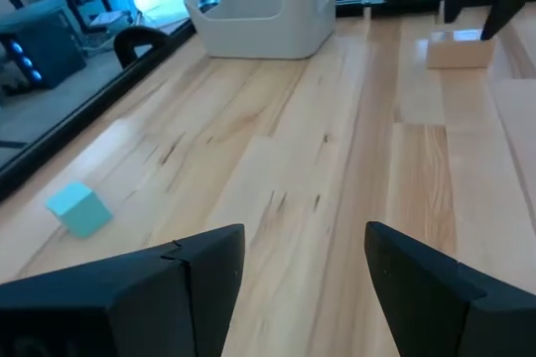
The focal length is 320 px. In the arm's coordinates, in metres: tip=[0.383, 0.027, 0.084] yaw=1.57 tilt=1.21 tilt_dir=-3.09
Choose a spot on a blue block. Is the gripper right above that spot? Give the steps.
Blue block: pixel (75, 206)
Where the gripper would land: (320, 349)
Offset right in the picture ≈ -0.176 m
Offset up in the picture ≈ 0.104 m
Picture right, in the arm's axes = (cos(yaw), sin(yaw)) = (cos(1.57), sin(1.57)) = (0.001, 1.000)
Picture up, in the arm's axes = (-sin(yaw), cos(yaw)) = (-1.000, 0.001)
Move = offset right × picture right + offset up × picture up = -0.176 × (0.001, 1.000) + 0.104 × (-1.000, 0.001) = (-0.104, -0.176) m
New position = tip + move = (0.383, 0.027) + (-0.104, -0.176) = (0.279, -0.149) m
Distance to move = √((-0.104)² + (-0.176)²) = 0.204 m
Lined up (within 0.02 m)? 0.204 ≥ 0.02, so no
